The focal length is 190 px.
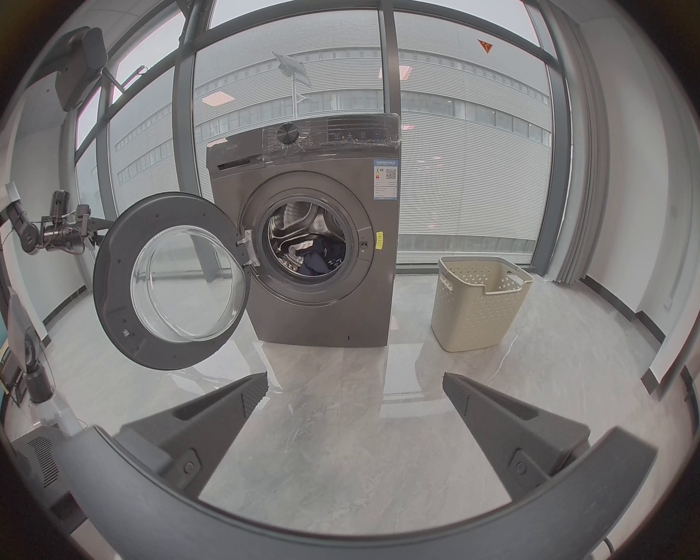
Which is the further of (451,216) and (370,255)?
(451,216)

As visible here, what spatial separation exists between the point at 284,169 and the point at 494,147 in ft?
4.745

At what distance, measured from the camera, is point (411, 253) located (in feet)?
4.552

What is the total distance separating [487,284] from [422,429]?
0.735 m

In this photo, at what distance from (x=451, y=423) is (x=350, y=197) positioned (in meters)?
0.769

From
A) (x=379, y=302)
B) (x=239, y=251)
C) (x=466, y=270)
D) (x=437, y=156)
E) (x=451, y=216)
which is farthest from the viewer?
(x=451, y=216)

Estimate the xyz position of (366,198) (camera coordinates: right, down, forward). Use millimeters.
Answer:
(45, -225, 500)

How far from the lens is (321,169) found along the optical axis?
466 millimetres

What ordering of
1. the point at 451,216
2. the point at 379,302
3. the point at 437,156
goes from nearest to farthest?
the point at 379,302 → the point at 437,156 → the point at 451,216

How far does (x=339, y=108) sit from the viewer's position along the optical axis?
0.937 m

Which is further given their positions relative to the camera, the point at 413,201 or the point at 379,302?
the point at 413,201

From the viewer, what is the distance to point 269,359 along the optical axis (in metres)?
0.741

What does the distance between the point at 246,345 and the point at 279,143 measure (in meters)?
0.841

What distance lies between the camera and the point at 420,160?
1056 mm

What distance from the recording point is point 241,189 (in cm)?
49.7

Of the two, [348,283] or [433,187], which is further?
[433,187]

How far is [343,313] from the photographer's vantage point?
0.697m

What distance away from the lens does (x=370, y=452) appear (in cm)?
42.4

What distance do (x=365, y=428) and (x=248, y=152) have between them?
89.5 centimetres

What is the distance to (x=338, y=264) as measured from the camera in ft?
2.630

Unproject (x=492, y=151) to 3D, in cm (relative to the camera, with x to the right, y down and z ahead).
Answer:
(99.9, -90.1, 98.0)

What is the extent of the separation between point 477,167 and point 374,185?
44.33 inches

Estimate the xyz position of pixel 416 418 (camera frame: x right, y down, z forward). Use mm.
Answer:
(212, 452, 507)
